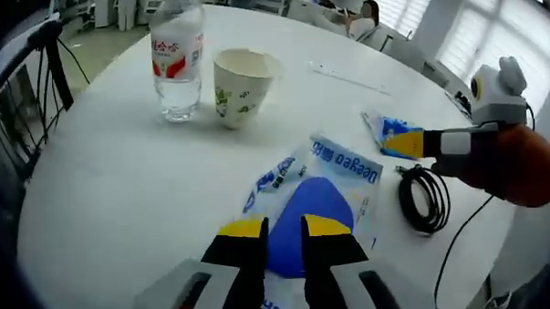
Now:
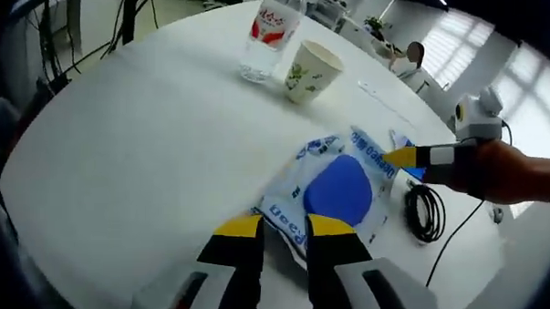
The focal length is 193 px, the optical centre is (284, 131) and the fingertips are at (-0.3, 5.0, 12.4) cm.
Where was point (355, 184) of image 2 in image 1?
[329, 209]
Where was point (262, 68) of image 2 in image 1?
[183, 103]
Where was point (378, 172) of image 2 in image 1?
[356, 181]
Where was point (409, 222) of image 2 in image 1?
[405, 215]
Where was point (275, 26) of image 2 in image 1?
[171, 55]
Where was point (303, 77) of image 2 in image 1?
[229, 100]
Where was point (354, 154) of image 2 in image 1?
[320, 172]
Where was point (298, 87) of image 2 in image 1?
[230, 113]
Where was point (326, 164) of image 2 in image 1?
[285, 200]
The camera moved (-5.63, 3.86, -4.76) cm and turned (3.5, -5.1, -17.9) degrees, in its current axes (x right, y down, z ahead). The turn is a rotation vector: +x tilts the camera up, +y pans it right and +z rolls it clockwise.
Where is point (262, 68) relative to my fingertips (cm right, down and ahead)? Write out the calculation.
Match in image 1: (183, 103)
Lens distortion: too large to triangulate
Estimated depth ≈ 26.2 cm
Right of the camera ≈ -3.2 cm
Down from the camera ≈ -8.9 cm
Offset = (right, down, depth) - fingertips = (-3.2, -8.9, 26.2) - (-0.3, 5.0, 12.4) = (-2.9, -13.9, 13.8) cm
Would the fingertips close on that exact spot? no
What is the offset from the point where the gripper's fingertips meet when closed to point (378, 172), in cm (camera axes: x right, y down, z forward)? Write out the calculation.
Match in image 1: (356, 181)
Lens distortion: small
Corrected for the turn = (356, 181) rotated by (-3.5, 5.1, 17.9) degrees = (356, 219)
Disparity in y = 219 - 172 = 47 px
Pixels from centre = 219 - 131 = 88 px
Depth = (focal length * move down - pixels from centre * move ahead) / disparity = (193 * 3.86 - 88 * (-4.76)) / 47 = (744.98 - (-418.88)) / 47 = 1163.86 / 47 = 24.8 cm
Right of the camera ≈ 13.3 cm
Down from the camera ≈ 5.8 cm
Offset = (right, down, depth) - fingertips = (13.3, 5.8, 24.8) - (-0.3, 5.0, 12.4) = (13.6, 0.8, 12.4) cm
Would the fingertips close on that exact spot? no
